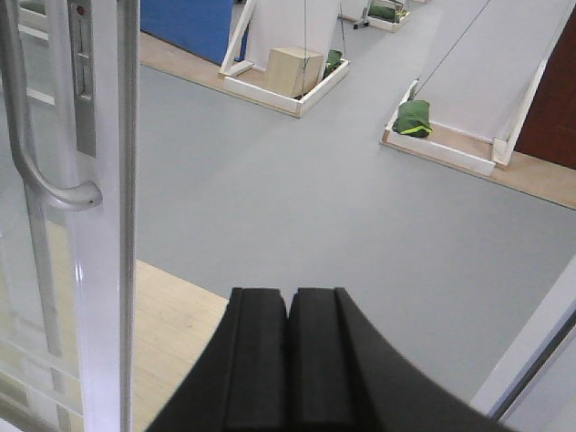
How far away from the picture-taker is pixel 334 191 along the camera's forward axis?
83.04 inches

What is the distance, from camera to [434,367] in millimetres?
1411

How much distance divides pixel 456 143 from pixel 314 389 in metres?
3.00

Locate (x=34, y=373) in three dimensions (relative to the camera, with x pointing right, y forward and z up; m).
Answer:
(-0.456, 0.831, -0.283)

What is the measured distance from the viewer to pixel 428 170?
97.57 inches

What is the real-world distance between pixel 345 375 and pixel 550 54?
3.08 meters

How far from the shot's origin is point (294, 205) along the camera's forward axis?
6.421ft

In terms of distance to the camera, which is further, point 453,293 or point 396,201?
point 396,201

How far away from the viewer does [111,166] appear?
0.50m

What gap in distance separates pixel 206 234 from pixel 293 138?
1007 millimetres

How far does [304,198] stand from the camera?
2.02 meters

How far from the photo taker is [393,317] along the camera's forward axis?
1544 millimetres

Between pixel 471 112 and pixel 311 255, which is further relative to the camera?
pixel 471 112

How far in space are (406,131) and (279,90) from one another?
810 mm

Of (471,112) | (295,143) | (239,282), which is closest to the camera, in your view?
(239,282)

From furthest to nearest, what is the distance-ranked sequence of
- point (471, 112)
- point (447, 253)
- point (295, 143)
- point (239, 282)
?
point (471, 112) > point (295, 143) > point (447, 253) > point (239, 282)

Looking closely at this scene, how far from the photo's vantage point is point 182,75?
9.528ft

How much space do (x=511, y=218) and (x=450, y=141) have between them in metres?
0.80

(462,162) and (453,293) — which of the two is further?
(462,162)

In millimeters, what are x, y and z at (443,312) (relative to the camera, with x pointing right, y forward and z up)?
(547, 1613, -338)

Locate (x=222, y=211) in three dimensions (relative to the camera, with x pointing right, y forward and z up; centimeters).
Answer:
(-26.3, 182.4, 1.6)

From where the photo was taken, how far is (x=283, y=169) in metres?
2.20
